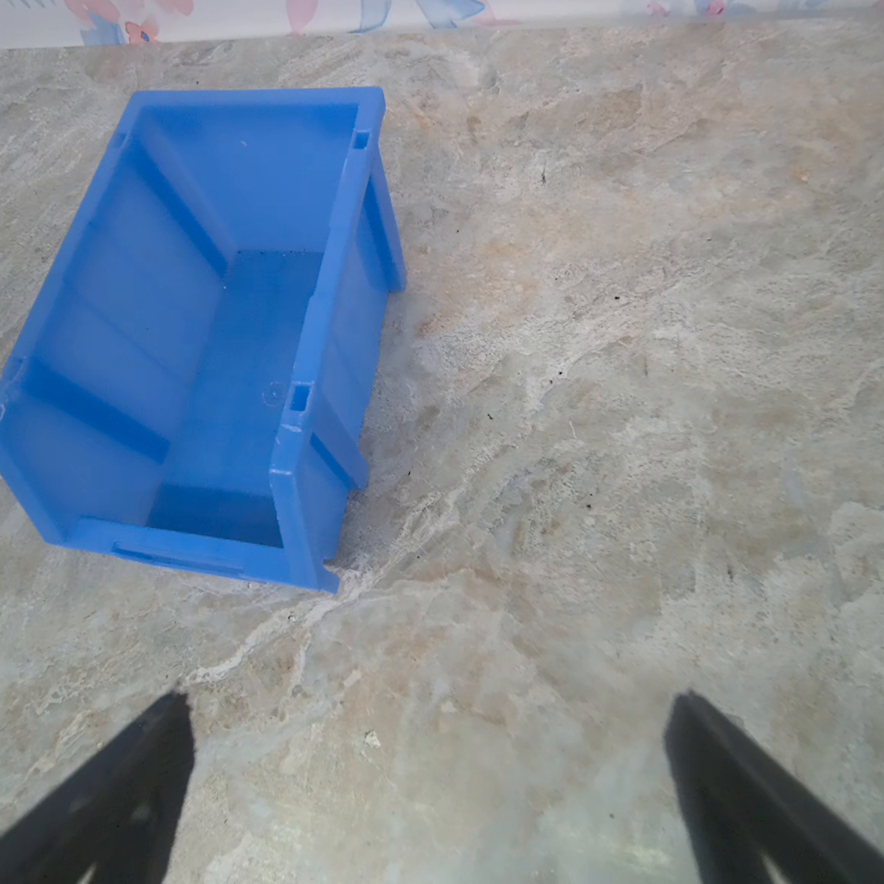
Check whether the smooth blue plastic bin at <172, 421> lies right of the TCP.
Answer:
No.
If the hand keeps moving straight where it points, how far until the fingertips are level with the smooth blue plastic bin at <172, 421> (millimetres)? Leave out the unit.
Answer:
243
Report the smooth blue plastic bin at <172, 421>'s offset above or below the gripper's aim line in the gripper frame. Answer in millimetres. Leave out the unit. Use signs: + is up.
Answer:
-57
